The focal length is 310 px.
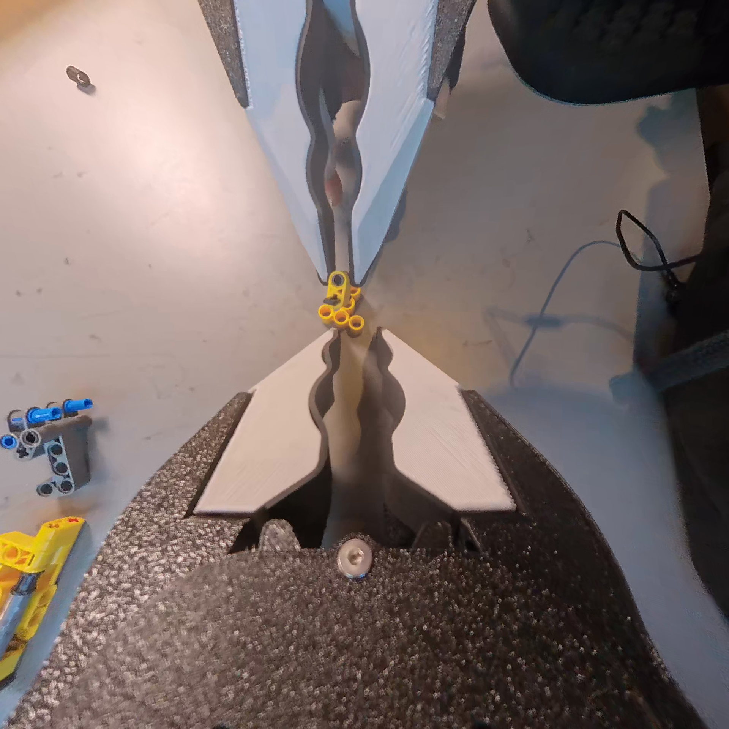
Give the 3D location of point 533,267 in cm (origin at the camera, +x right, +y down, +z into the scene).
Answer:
(9.2, -5.3, 16.6)

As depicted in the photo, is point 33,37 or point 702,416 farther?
point 33,37

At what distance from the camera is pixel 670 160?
0.18 m

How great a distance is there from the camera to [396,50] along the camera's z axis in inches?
3.70

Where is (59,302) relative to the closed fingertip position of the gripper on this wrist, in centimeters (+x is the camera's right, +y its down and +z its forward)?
(-15.6, -1.7, 0.3)

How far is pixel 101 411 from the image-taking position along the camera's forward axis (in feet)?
0.47

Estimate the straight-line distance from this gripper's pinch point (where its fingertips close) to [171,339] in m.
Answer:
0.10

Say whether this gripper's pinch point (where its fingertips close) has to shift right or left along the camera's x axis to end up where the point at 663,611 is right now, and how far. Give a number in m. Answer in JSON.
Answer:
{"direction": "right", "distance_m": 0.128}

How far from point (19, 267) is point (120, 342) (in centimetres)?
7.1

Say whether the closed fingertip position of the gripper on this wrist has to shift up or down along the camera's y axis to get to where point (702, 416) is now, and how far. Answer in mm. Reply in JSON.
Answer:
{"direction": "down", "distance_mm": 36}

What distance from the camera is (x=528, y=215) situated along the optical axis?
0.17 m

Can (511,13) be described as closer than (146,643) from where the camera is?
No

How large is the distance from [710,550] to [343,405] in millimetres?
166

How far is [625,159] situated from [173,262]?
267mm

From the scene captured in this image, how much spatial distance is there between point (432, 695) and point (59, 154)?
0.922ft

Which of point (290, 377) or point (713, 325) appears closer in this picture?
point (290, 377)

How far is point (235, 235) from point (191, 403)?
0.09 meters

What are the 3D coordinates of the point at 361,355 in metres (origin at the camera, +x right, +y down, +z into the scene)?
(-0.001, -0.005, 0.154)

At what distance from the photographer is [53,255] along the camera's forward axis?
0.531 feet

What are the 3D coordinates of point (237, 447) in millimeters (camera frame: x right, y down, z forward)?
(-32, 21, 77)

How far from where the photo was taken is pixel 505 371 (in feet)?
0.50

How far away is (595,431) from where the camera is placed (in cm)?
14.7

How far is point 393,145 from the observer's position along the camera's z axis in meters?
0.10

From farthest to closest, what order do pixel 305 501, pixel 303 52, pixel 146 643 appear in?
pixel 303 52 > pixel 305 501 > pixel 146 643

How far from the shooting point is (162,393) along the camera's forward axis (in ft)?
0.48

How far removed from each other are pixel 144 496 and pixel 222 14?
143 millimetres

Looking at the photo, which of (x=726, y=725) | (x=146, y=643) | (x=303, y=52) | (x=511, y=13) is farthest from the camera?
(x=511, y=13)
